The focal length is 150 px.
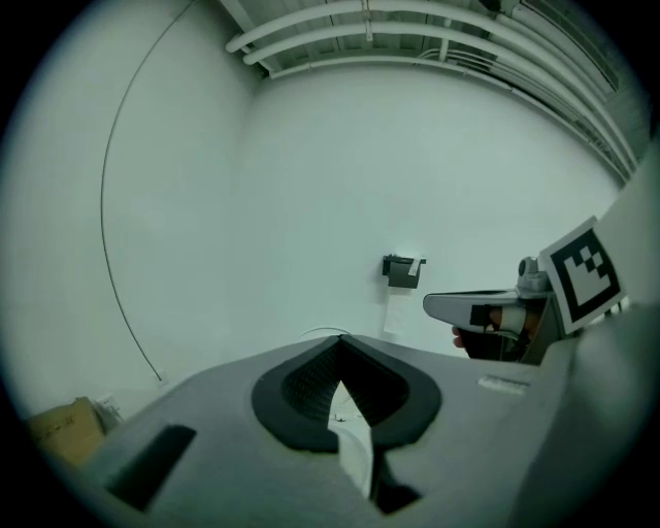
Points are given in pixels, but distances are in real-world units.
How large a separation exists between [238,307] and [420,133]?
5.024 ft

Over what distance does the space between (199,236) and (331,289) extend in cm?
82.0

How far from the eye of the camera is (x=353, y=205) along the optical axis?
74.2 cm

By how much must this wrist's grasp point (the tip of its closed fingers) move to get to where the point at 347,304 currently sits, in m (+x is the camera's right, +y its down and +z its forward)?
(0.068, 0.166, 0.677)

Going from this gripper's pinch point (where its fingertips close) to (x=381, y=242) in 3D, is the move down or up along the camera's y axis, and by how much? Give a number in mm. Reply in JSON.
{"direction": "up", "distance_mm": 149}

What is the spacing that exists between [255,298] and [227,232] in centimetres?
48.3

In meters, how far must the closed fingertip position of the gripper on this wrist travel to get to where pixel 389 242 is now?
0.681

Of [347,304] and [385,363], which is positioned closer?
[385,363]

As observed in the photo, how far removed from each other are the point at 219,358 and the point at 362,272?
3.834ft

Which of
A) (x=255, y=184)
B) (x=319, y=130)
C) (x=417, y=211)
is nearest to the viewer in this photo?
(x=417, y=211)

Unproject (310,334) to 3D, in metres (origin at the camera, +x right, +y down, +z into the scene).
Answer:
(-0.081, 0.273, 0.554)

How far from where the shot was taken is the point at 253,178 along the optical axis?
2.800 feet

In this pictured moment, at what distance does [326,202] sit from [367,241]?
0.956ft

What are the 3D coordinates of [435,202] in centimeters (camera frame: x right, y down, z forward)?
(50.5, -29.3, 65.1)

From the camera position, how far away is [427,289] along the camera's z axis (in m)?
0.690

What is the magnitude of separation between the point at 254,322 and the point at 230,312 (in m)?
0.220

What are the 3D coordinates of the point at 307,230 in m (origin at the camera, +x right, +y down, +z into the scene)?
(-0.129, -0.169, 0.801)

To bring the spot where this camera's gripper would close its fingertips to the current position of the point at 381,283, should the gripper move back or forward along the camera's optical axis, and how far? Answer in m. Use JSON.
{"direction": "forward", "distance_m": 0.633}

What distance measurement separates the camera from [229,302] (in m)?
0.961

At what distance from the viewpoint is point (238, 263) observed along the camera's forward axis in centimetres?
91.5

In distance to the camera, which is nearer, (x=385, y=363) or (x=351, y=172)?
(x=385, y=363)

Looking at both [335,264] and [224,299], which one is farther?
[224,299]

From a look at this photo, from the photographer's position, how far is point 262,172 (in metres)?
0.837

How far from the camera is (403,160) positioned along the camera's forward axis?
66.6 cm

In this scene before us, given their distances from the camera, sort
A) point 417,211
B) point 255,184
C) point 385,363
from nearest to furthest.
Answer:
point 385,363 < point 417,211 < point 255,184

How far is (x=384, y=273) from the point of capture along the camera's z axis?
73.0cm

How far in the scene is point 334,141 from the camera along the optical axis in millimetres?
732
